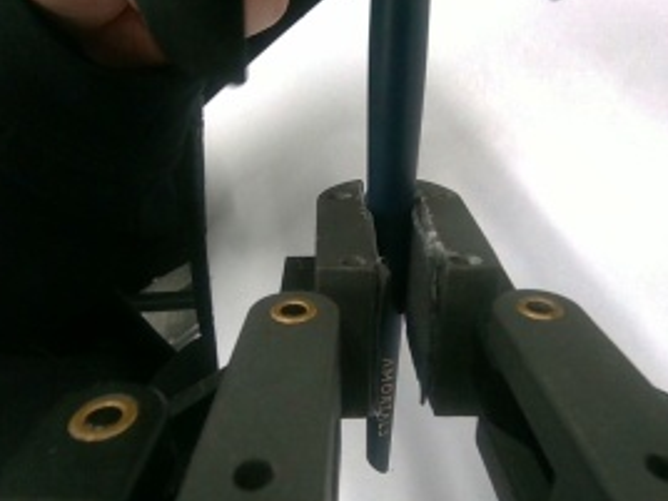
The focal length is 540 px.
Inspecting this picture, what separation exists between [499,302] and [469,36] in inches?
9.42

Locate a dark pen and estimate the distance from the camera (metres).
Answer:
[397, 95], 0.088 metres

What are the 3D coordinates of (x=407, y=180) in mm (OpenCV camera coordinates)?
(13, -13, 97)

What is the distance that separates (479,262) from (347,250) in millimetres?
20

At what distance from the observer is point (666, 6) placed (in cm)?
20.8

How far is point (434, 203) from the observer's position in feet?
0.334

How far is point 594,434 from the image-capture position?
0.166 ft

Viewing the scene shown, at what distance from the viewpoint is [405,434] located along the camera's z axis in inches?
7.03

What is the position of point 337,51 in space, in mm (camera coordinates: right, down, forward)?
(3, -133, 358)

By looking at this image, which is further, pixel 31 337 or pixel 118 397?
pixel 31 337

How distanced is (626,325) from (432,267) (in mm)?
100

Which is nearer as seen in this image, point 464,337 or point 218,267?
point 464,337

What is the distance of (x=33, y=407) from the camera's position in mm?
277

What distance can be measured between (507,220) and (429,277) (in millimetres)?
127

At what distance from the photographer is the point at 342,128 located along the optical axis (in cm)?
30.4

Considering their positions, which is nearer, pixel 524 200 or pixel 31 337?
pixel 524 200

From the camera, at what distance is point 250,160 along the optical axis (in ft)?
1.160

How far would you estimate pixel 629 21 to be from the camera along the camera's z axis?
21.6 centimetres
